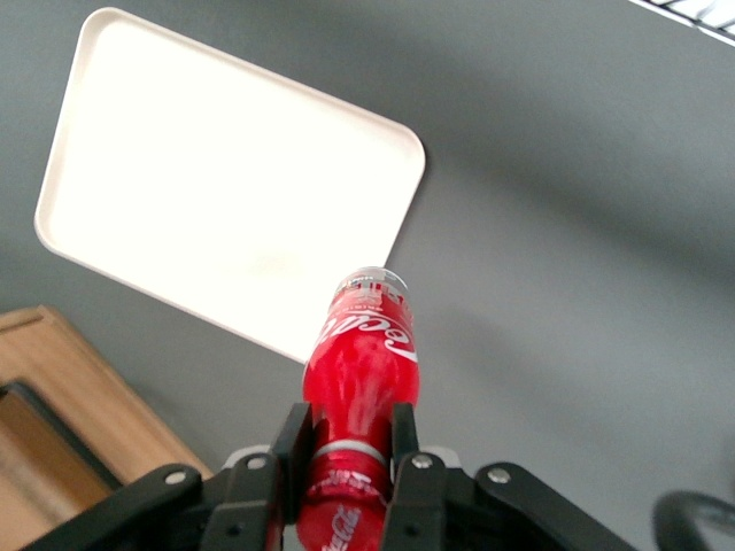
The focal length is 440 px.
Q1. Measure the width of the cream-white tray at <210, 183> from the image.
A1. 26.9 centimetres

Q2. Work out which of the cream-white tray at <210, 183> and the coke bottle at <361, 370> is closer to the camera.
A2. The coke bottle

